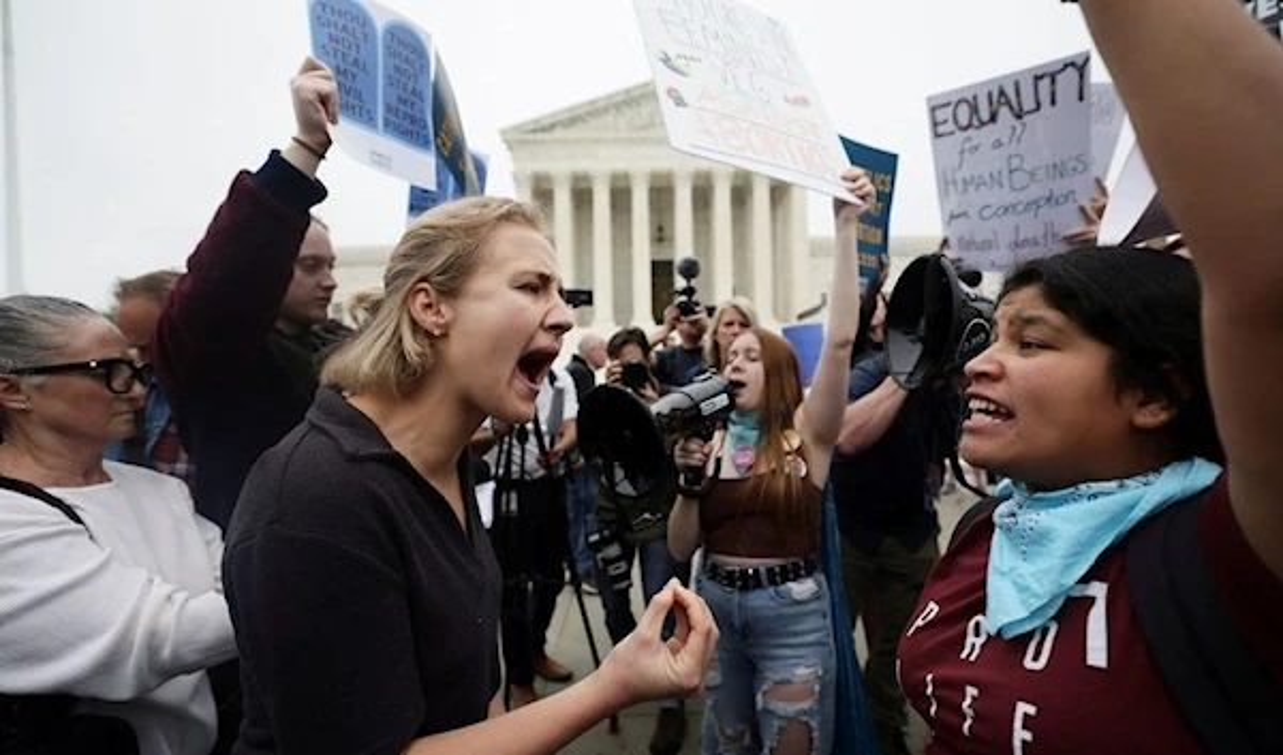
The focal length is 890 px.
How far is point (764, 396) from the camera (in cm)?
210.4
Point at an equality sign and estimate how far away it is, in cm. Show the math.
Position in the image: (1014, 161)
Endpoints: (980, 268), (1044, 65)
Span in pixels = sqrt((1044 - 980)**2 + (268 - 65)**2) = 213 px
True span ~ 57.7 cm
Depth = focal length * true span / span in pixels = 890 * 57.7 / 213 = 241.1 cm
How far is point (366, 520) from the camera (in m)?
1.072
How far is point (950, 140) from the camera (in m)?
2.598
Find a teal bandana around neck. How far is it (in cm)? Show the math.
Position in the image: (1070, 537)
Endpoints: (986, 593), (1198, 458)
Span in pixels = sqrt((1198 - 986)**2 + (593 - 458)**2) = 251 px
True span ~ 30.9 cm
Depth = focal length * true span / span in pixels = 890 * 30.9 / 251 = 109.6 cm
